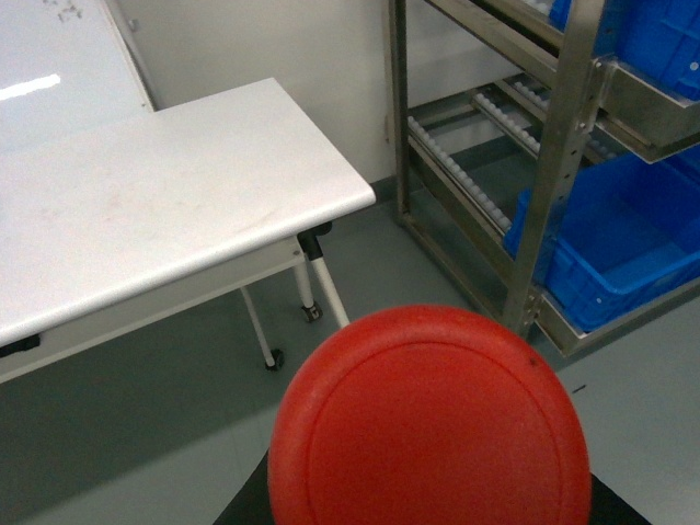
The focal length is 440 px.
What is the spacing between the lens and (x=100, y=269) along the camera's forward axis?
0.57 m

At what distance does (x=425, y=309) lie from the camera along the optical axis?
74mm

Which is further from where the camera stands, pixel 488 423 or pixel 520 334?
pixel 520 334

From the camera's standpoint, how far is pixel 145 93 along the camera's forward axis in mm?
891

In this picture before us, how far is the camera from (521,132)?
1396 mm

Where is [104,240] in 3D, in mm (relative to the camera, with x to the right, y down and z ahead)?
(-337, -30, 616)

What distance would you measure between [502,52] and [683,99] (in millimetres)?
323

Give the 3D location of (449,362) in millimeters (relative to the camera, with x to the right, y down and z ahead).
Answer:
(16, 16, 71)

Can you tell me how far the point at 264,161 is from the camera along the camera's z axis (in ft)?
2.33

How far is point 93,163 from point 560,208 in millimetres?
858

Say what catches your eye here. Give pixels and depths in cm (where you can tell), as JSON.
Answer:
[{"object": "blue box", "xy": [623, 244]}, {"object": "red button", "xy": [428, 421], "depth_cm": 7.0}]

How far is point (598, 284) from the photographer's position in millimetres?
879

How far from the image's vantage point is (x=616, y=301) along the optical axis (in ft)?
2.93

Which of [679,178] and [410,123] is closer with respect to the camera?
[679,178]

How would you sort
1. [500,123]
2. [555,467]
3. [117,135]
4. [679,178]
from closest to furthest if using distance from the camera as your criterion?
1. [555,467]
2. [117,135]
3. [679,178]
4. [500,123]

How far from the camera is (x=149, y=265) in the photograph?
22.33 inches

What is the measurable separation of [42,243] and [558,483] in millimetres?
733
